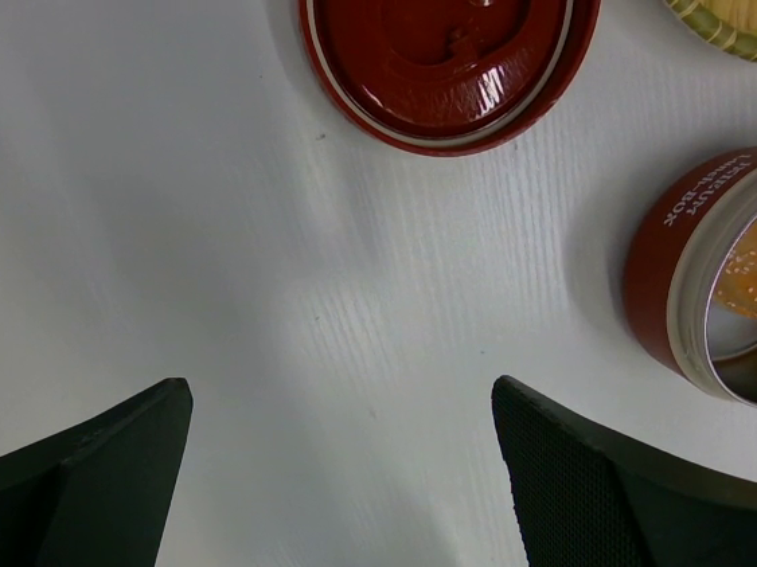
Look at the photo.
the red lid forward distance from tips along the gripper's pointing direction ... 133 millimetres
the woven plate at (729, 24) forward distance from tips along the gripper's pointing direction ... 145 millimetres
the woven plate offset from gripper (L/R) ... right by 156 millimetres
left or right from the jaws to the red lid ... right
